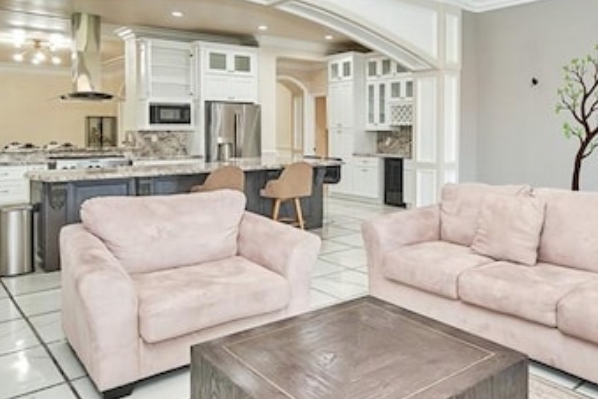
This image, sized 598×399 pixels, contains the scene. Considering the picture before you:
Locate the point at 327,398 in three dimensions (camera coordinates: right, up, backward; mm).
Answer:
(105, -618, -1695)

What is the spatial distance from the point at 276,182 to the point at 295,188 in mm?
229

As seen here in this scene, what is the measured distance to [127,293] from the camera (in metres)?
2.59

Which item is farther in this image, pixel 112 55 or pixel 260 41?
pixel 112 55

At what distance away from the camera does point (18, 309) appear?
13.3 feet

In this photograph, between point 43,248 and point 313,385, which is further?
point 43,248

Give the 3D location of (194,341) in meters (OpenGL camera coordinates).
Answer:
(-0.51, -0.71, -2.83)

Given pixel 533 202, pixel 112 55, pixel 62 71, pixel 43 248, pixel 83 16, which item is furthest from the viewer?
pixel 62 71

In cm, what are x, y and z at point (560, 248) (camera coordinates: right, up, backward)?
(160, -30, -294)

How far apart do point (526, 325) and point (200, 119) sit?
6.35 meters

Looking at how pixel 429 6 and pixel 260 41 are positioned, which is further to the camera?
pixel 260 41

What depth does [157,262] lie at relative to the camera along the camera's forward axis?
10.5ft

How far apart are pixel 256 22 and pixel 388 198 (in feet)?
11.6

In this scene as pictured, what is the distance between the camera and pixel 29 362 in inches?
124

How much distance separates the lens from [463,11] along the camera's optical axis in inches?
227

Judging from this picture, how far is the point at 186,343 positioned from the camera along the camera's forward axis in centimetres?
281

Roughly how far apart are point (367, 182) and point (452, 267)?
5.77 meters

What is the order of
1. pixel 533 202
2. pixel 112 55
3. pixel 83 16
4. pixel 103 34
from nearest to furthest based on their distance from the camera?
pixel 533 202 → pixel 83 16 → pixel 103 34 → pixel 112 55

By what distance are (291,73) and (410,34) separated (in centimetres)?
581

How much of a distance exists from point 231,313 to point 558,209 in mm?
2043

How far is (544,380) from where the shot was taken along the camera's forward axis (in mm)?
2544

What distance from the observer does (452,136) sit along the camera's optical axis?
5759 mm

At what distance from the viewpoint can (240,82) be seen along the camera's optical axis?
27.2 feet
